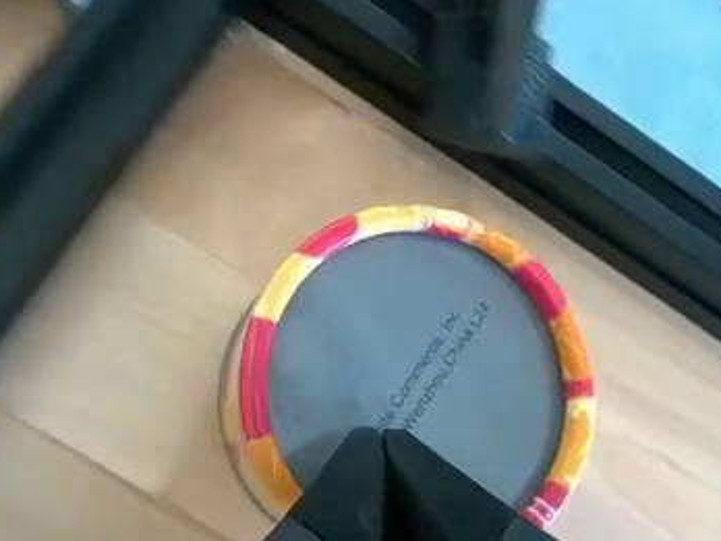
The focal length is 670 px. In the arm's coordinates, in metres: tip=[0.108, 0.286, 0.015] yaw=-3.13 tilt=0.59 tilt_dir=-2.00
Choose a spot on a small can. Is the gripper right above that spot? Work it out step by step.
Small can: pixel (409, 376)
Where the gripper would land: (330, 462)
Offset right in the image ≈ 0.012 m
Offset up in the image ≈ 0.016 m
Image right, in the arm's axes = (cos(yaw), sin(yaw)) = (cos(-3.13), sin(-3.13)) = (-1.000, -0.012)
Image up, in the arm's axes = (-sin(yaw), cos(yaw)) = (0.012, -1.000)
Move = offset right · image right + offset up · image up = 0.012 · (-1.000, -0.012) + 0.016 · (0.012, -1.000) = (-0.012, -0.016) m
New position = tip + move = (0.108, 0.286) + (-0.012, -0.016) = (0.096, 0.270) m
Distance to move = √((-0.012)² + (-0.016)²) = 0.02000 m
Lined up (within 0.02 m)? 0.02000 ≥ 0.02, so no
